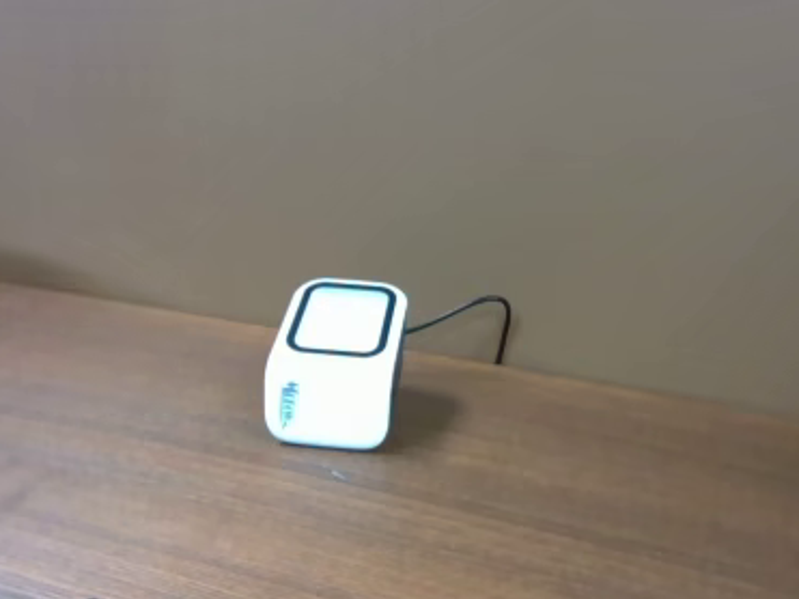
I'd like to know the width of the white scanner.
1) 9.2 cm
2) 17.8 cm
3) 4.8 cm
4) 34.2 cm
1)
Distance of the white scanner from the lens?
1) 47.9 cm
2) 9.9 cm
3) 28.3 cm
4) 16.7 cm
1)
